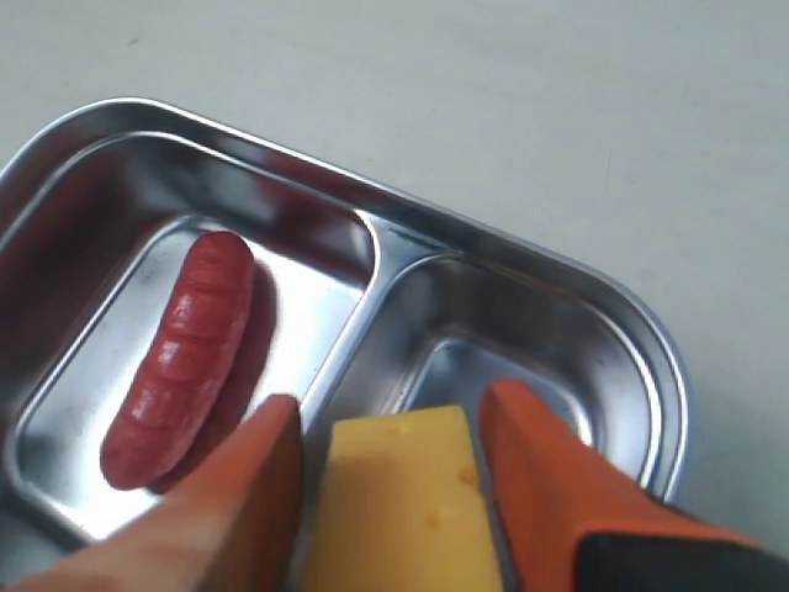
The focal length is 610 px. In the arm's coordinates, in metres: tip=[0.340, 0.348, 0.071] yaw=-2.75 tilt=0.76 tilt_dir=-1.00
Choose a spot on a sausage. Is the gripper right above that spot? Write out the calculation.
Sausage: pixel (188, 363)
Spot straight below the gripper: (435, 471)
Offset right in the image ≈ -0.080 m
Offset up in the image ≈ 0.033 m
Image right, in the arm's axes = (cos(yaw), sin(yaw)) = (cos(-2.75), sin(-2.75)) = (-0.924, -0.382)
Image up, in the arm's axes = (-sin(yaw), cos(yaw)) = (0.382, -0.924)
Move = offset right × image right + offset up × image up = -0.080 × (-0.924, -0.382) + 0.033 × (0.382, -0.924) = (0.087, 0.000) m
Goal = tip + move = (0.340, 0.348) + (0.087, 0.000) = (0.427, 0.348) m
Length of the move = √(0.087² + 0.000²) = 0.087 m
Lined up (within 0.02 m)? 0.087 ≥ 0.02, so no
